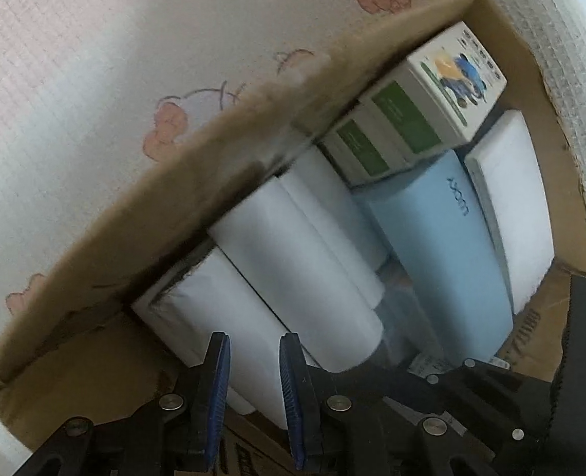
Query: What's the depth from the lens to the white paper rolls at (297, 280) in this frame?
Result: 151 mm
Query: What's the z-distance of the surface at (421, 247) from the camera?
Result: 176 mm
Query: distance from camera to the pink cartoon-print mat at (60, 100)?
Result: 204 mm
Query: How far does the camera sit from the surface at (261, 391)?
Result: 153 mm
